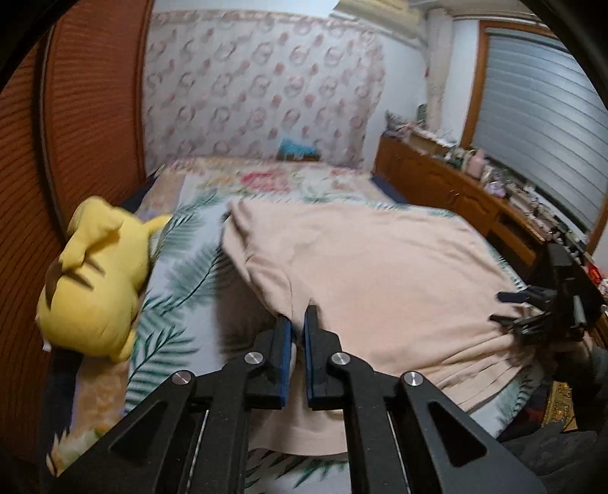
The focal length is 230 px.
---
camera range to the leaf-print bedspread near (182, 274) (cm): 23.6
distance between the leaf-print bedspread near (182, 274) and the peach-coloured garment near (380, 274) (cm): 22.8
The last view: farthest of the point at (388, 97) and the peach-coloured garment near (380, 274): point at (388, 97)
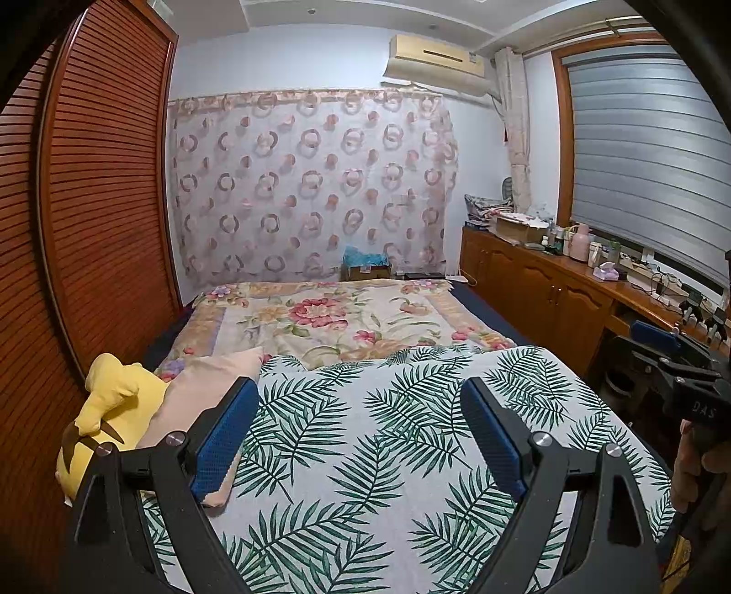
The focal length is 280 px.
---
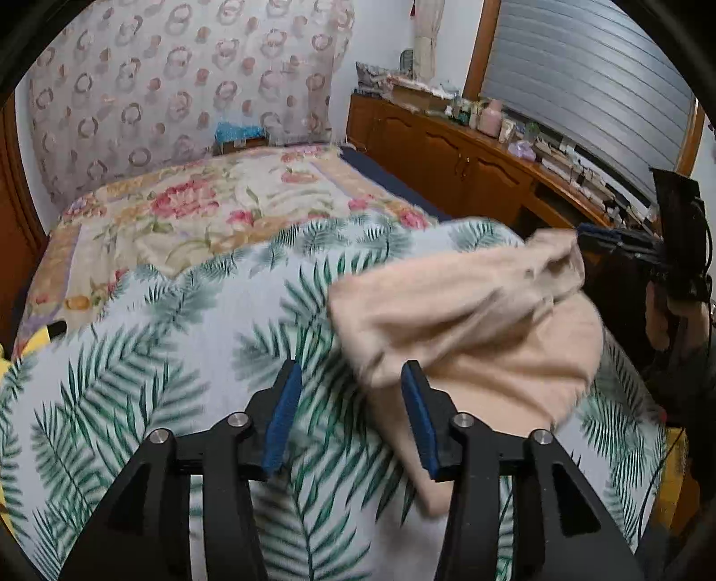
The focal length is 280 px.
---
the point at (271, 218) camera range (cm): 72.7
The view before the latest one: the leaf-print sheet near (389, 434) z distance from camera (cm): 31.7
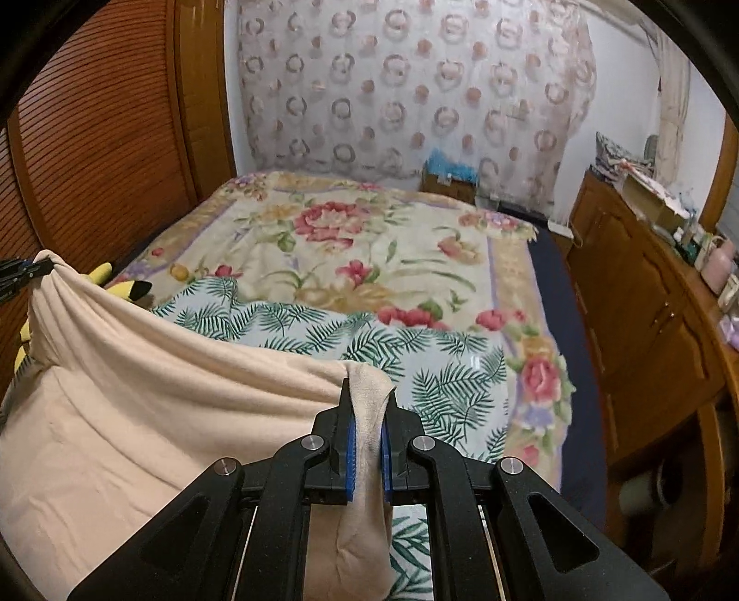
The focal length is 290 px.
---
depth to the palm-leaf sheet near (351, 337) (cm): 59.5
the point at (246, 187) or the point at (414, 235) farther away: point at (246, 187)
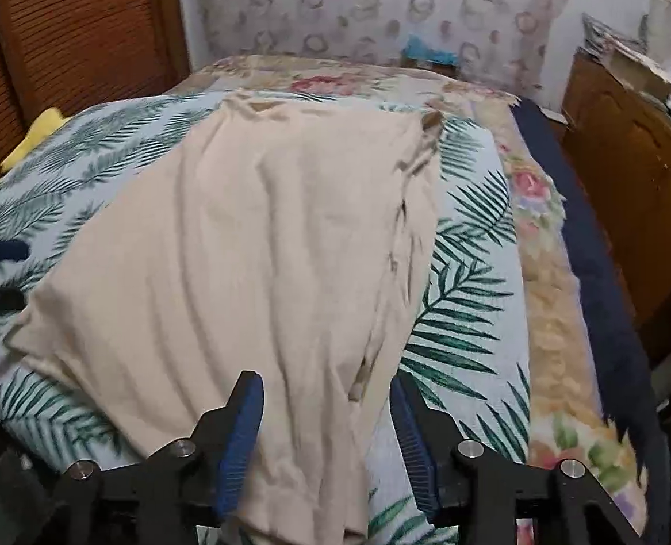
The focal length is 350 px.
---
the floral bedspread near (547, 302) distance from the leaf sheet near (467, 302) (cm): 42.1
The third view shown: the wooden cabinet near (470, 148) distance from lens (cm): 112.2
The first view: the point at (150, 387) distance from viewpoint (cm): 13.0
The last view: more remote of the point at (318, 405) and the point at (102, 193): point at (102, 193)
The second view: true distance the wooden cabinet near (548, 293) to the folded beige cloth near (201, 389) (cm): 163.0
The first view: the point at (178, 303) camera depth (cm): 20.3
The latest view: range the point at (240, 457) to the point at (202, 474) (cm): 1.6
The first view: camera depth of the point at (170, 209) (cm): 75.1
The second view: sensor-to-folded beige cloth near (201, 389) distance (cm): 32.1
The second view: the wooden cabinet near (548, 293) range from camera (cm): 132.5
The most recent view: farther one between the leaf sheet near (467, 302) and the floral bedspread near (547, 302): floral bedspread
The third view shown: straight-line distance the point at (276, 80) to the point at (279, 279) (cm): 179.6
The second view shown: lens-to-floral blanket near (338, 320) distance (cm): 114.5
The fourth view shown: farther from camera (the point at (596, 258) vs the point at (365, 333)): point at (596, 258)
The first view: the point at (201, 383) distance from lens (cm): 6.5
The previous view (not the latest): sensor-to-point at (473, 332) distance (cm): 66.5
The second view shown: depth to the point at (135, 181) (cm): 69.8
